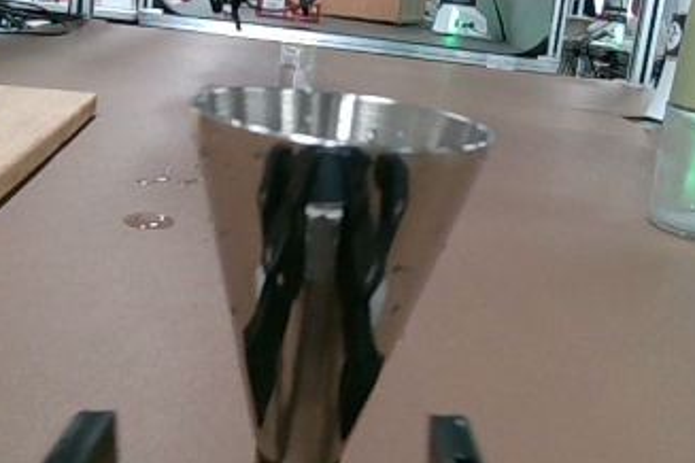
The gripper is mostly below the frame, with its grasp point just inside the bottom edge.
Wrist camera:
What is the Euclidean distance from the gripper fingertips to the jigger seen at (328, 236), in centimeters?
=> 6.9 cm
